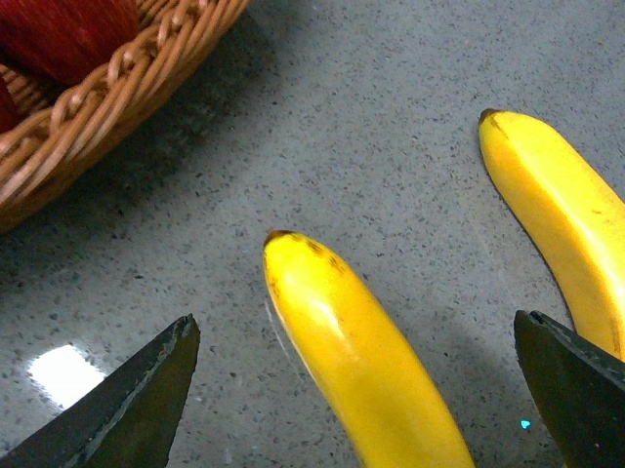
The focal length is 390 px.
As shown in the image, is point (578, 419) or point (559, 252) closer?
point (578, 419)

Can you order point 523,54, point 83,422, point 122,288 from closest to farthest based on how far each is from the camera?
point 83,422 < point 122,288 < point 523,54

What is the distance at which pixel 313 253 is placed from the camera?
0.503 ft

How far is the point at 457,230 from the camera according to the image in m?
0.205

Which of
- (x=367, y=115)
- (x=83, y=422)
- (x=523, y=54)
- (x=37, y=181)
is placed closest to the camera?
(x=83, y=422)

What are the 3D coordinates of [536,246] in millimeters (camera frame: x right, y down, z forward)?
(121, 4, 209)

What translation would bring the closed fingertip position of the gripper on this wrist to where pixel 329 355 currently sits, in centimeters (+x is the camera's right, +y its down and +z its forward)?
(-0.2, 1.9, 3.8)

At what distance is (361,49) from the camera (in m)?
0.249

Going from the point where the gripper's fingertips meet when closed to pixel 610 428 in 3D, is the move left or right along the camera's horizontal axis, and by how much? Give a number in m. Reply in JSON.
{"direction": "right", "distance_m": 0.045}

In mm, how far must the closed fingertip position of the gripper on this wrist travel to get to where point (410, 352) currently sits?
58

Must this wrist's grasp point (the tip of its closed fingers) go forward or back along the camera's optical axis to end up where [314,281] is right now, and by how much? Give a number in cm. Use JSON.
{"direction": "forward", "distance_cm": 4.7}

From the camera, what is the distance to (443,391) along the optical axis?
0.172m

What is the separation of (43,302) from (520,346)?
176mm

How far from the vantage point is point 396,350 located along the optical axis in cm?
14.2

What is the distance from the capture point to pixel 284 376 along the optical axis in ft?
0.540

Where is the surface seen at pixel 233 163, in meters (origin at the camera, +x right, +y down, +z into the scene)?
(-0.041, -0.039, 0.200)

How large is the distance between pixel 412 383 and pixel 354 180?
109mm

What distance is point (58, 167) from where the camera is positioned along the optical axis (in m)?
0.126

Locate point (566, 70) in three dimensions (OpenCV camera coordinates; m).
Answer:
(0.180, -0.119, 0.273)

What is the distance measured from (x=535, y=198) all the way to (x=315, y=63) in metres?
0.147

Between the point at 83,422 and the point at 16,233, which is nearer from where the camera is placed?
the point at 83,422

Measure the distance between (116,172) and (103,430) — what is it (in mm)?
153

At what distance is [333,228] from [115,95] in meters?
0.109

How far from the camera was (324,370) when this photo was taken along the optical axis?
13.9cm

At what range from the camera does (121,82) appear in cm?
13.7

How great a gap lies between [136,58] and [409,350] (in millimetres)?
149
